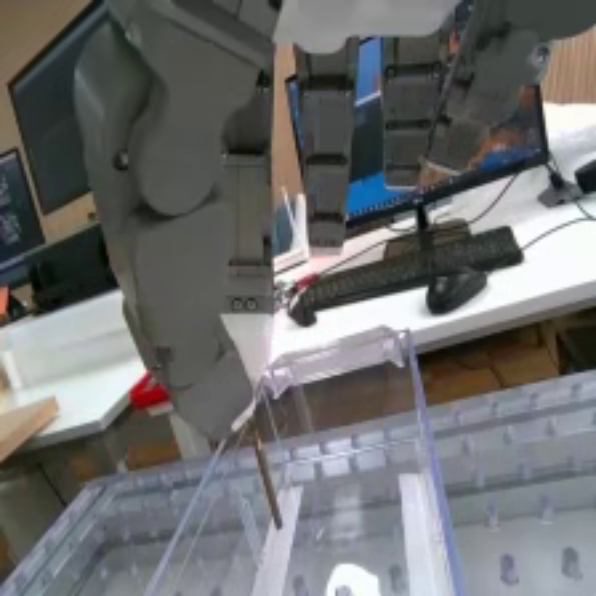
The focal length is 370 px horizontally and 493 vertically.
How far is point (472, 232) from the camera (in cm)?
85.3
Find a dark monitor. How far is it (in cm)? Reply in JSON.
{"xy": [41, 97], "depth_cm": 110.9}
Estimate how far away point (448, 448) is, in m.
0.236
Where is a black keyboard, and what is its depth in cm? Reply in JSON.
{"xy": [496, 248], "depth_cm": 66.7}
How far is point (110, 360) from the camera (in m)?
1.005
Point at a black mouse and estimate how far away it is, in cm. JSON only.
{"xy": [445, 294], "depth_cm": 55.3}
